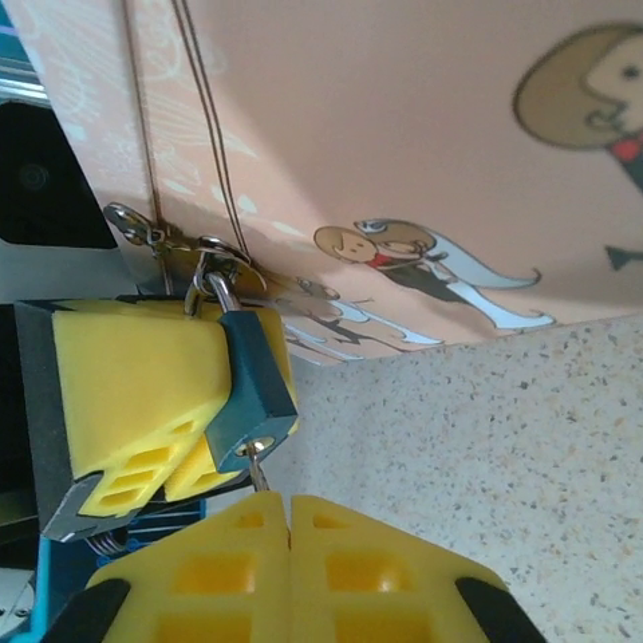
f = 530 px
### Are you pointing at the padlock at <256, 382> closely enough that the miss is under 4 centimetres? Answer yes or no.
Yes.

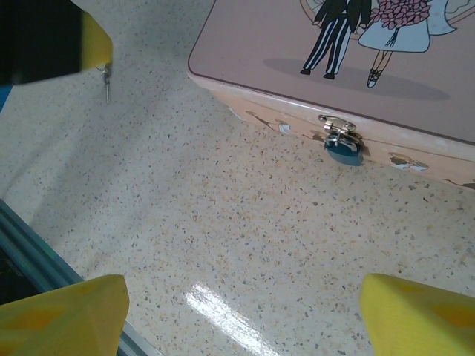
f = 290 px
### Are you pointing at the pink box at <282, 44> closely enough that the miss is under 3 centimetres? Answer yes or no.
No.

